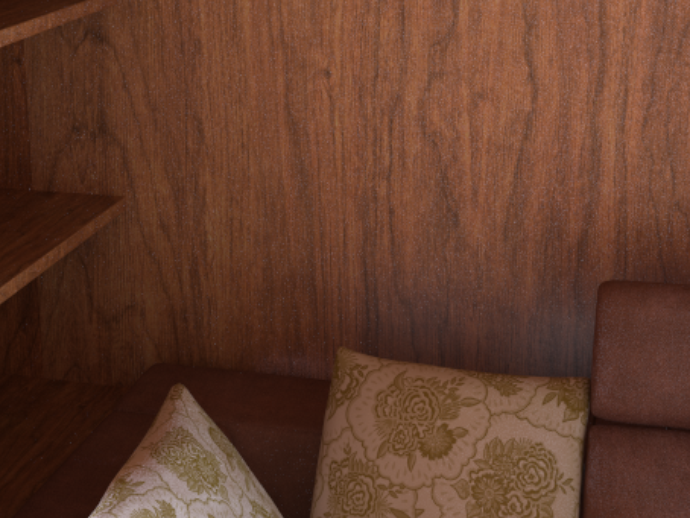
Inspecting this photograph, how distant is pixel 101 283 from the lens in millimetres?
2505

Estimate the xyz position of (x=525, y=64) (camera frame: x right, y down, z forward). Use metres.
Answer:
(0.29, -0.32, 2.20)

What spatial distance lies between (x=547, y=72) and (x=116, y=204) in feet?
2.59

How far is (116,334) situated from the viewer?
253cm

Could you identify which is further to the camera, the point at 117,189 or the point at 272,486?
the point at 117,189

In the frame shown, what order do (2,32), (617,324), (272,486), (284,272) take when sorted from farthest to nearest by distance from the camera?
(284,272), (272,486), (617,324), (2,32)

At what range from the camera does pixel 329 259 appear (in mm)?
2385

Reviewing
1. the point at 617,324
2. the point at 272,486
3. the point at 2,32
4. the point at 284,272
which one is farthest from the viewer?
the point at 284,272

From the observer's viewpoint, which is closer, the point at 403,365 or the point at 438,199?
the point at 403,365

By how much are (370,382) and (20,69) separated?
865mm

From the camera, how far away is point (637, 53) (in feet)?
7.06

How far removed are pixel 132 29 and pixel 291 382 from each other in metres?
0.69

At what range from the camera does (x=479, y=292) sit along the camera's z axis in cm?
234

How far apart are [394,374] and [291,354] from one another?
14.3 inches

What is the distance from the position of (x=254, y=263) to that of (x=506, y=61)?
581mm

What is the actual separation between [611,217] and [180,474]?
85cm

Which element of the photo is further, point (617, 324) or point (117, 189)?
point (117, 189)

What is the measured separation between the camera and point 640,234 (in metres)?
2.25

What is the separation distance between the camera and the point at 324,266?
239cm

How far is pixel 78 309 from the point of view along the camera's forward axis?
253 cm

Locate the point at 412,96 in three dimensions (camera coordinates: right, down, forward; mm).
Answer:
(113, -272, 2256)

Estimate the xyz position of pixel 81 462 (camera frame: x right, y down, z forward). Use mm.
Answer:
(-415, 320, 2124)

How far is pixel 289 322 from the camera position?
2.44 metres
